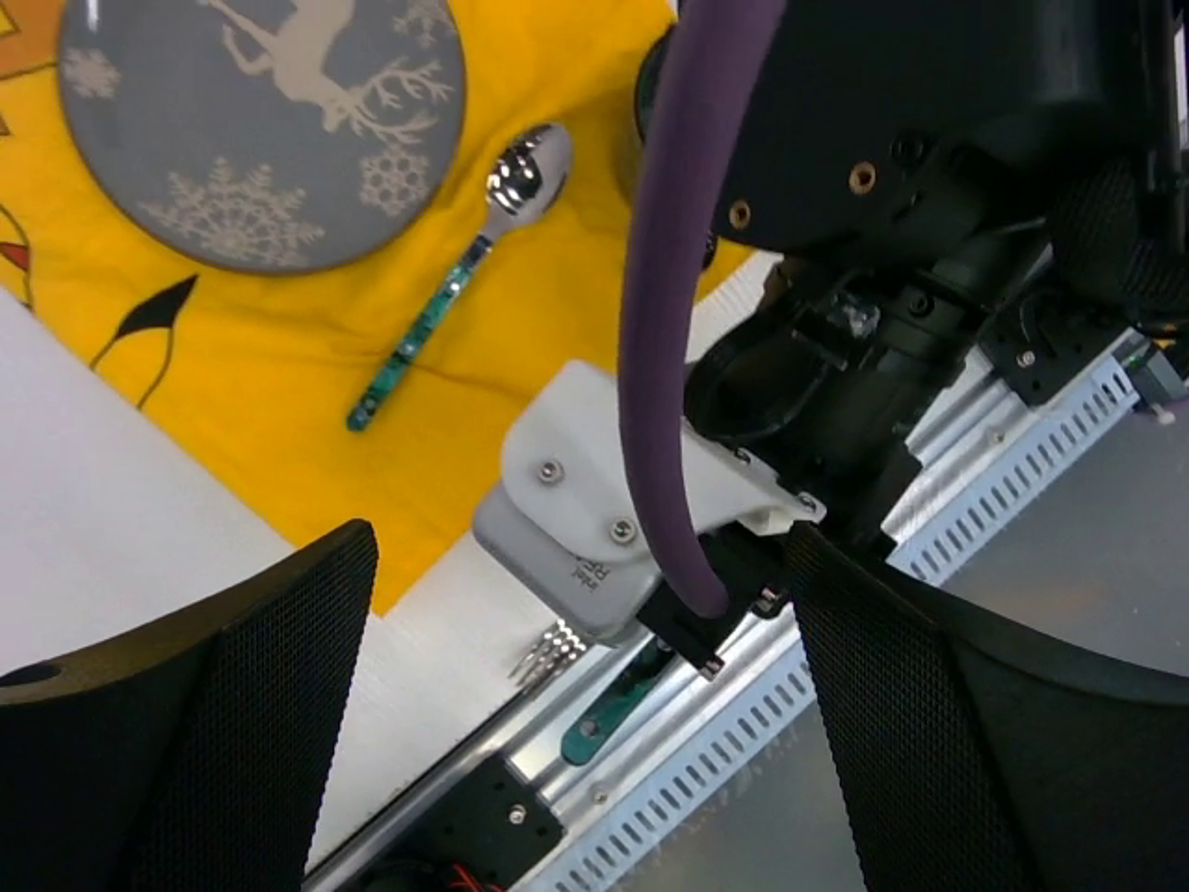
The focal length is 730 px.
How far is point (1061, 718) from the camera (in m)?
0.06
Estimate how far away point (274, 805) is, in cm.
10.0
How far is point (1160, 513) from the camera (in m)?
0.51
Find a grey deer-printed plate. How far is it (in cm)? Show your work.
Position in the image: (270, 134)
Edge pixels: (73, 136), (457, 136)
Span in the image = 457 - 73 = 384 px
Physical span ≈ 20.2 cm
Distance = focal length × physical span / span in the image = 730 × 20.2 / 384 = 38.4 cm
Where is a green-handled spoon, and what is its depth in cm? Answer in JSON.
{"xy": [526, 181], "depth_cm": 41.0}
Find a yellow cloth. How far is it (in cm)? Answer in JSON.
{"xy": [274, 354], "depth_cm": 41.2}
